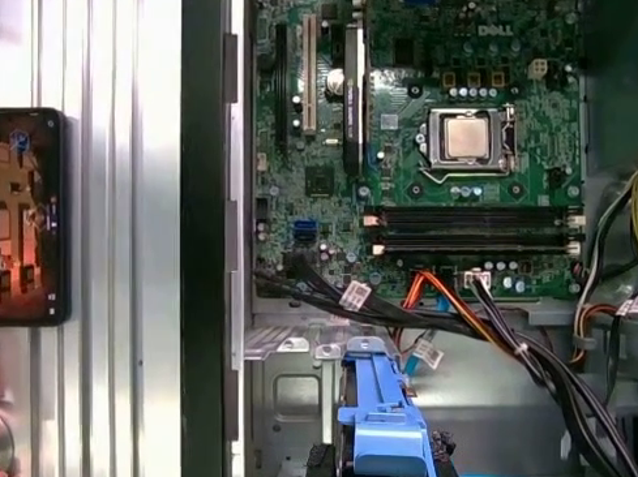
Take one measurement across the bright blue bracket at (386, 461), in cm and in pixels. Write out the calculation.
Actual span: about 1.9 cm
Edges: (354, 464), (432, 457)
Span in the image = sqrt((432 - 354)^2 + (464 - 457)^2) = 78 px
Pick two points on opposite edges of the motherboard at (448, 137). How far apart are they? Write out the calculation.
Actual span: about 24.3 cm
Edges: (255, 137), (579, 137)
Span in the image = 579 - 255 = 324 px
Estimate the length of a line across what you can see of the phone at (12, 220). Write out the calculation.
Actual span: about 16.4 cm
Edges: (11, 108), (14, 325)
Span in the image = sqrt((14 - 11)^2 + (325 - 108)^2) = 217 px
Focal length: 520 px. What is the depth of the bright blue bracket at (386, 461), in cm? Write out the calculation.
Depth = focal length * actual span / span in the image = 520 * 1.9 / 78 = 12.7 cm
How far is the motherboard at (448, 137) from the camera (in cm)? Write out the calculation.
Depth = focal length * actual span / span in the image = 520 * 24.3 / 324 = 39.0 cm
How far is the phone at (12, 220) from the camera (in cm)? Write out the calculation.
Depth = focal length * actual span / span in the image = 520 * 16.4 / 217 = 39.3 cm
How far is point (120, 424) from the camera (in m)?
0.40
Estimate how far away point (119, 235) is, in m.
0.40
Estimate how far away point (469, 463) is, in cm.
39.8
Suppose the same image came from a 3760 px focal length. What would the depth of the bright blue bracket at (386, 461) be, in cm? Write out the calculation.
Depth = focal length * actual span / span in the image = 3760 * 1.9 / 78 = 91.6 cm
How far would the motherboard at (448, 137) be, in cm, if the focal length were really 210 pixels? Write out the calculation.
Depth = focal length * actual span / span in the image = 210 * 24.3 / 324 = 15.8 cm
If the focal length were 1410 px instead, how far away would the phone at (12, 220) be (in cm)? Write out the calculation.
Depth = focal length * actual span / span in the image = 1410 * 16.4 / 217 = 106.6 cm
